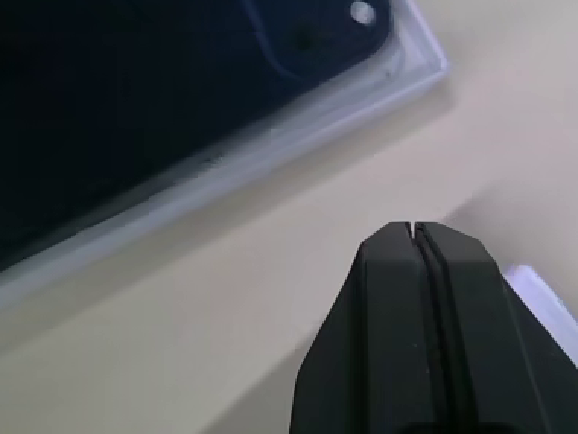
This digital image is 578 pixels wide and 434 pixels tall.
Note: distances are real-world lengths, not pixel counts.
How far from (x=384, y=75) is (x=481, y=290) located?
118 millimetres

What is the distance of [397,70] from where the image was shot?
0.178 meters

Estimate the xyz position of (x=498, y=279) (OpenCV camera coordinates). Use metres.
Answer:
(0.026, 0.008, 0.073)

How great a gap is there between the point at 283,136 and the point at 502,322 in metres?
0.109

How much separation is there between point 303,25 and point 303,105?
0.023 m

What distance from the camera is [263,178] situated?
164 millimetres

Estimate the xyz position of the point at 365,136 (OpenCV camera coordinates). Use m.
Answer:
(0.022, -0.023, 0.171)

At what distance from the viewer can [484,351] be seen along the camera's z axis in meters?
0.063

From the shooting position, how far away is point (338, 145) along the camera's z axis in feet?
0.555

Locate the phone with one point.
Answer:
(79, 22)

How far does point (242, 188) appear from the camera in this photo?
0.532ft

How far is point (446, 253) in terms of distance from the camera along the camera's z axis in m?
0.077

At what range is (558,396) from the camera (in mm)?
60

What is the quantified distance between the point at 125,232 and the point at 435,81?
0.326 ft

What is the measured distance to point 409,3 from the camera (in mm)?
180
